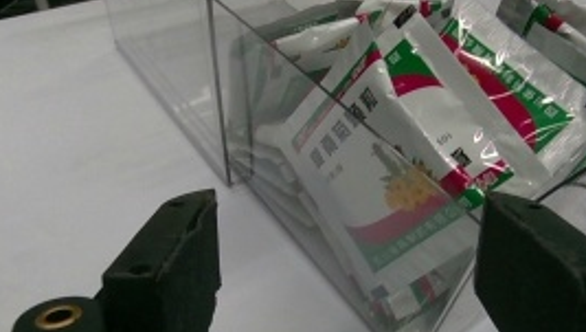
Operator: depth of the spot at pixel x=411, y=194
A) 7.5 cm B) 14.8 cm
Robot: B)
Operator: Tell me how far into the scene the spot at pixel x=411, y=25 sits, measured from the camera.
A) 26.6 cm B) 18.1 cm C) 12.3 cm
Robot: B)
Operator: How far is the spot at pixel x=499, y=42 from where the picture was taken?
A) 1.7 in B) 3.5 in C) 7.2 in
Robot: C)
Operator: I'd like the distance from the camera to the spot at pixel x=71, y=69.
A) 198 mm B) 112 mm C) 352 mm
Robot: C)
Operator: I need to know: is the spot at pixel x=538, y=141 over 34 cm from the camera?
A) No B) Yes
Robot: A)
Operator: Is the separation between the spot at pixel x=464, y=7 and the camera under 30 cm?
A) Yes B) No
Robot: A)
